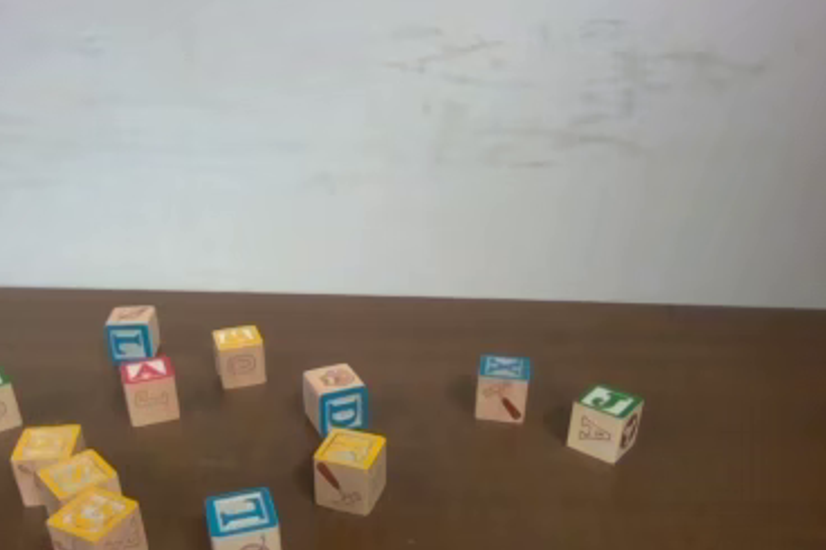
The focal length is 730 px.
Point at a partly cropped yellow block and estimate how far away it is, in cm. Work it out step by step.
Location: (52, 443)
Edge pixels: (19, 489), (62, 425)
Span in pixels = sqrt((62 - 19)**2 + (489 - 425)**2) = 77 px
True span ~ 3.9 cm
Depth = focal length * true span / span in pixels = 730 * 3.9 / 77 = 37.0 cm
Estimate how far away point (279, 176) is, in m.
0.60
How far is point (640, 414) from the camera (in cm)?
43.0
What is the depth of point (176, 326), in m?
0.59
